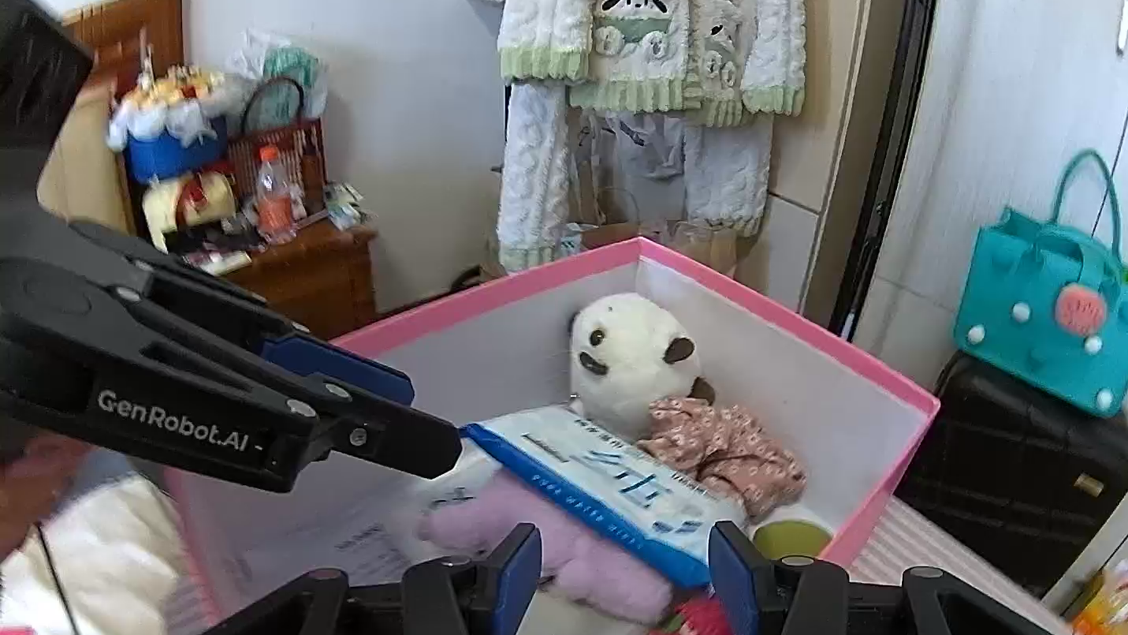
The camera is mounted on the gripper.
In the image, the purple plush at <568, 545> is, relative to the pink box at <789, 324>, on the left.
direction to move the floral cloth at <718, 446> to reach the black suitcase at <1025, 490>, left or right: right
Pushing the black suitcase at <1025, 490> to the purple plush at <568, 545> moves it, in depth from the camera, closer
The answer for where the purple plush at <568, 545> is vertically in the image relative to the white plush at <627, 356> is down.
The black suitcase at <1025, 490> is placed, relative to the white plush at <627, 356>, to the right in this shot.
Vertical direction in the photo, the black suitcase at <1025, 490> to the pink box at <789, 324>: up.
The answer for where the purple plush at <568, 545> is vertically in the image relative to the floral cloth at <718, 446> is down.
